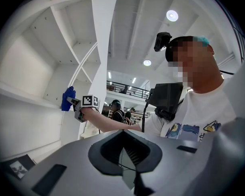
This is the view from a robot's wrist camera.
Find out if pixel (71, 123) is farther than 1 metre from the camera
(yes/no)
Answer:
No
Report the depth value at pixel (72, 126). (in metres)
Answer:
Approx. 0.498 metres
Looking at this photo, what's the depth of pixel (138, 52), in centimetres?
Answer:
Approx. 396.8 centimetres
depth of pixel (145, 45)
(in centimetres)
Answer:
Approx. 326.6 centimetres
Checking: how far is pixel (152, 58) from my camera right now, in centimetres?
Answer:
Approx. 393.8 centimetres
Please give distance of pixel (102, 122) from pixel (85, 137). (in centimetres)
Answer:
Approx. 105.5 centimetres
